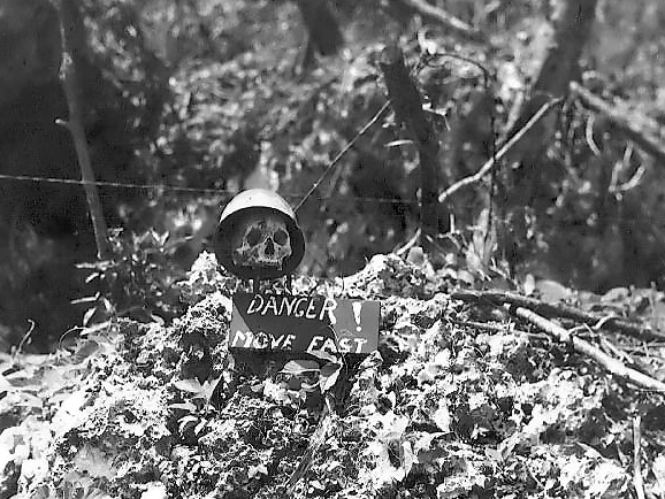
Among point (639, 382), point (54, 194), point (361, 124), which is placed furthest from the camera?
point (361, 124)

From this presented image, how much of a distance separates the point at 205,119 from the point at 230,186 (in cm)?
32

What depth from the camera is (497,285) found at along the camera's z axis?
1931 mm

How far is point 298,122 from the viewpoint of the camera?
276 cm

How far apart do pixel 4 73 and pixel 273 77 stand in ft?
3.82

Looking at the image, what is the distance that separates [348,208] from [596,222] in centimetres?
99

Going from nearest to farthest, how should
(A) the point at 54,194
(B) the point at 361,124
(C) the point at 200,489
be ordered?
(C) the point at 200,489
(A) the point at 54,194
(B) the point at 361,124

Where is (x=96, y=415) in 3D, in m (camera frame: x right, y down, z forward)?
(-0.43, 0.31, 1.43)

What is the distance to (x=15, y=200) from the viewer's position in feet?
6.70

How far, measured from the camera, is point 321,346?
149 centimetres

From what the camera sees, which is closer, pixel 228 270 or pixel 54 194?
pixel 228 270

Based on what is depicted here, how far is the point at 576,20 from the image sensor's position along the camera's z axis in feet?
9.20

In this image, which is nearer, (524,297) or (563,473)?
(563,473)

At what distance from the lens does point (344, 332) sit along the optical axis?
149cm

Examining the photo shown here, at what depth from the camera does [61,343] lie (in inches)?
70.7

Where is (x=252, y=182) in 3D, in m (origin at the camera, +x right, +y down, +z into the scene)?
(-0.27, -0.23, 2.61)

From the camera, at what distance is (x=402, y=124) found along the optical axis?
220cm

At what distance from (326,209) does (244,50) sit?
4.70ft

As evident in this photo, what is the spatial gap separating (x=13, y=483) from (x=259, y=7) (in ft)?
9.09

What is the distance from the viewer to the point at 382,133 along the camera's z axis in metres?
2.49

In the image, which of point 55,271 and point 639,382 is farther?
point 55,271

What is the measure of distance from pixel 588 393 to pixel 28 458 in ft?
3.75

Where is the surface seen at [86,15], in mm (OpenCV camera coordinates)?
(-809, -771, 2561)
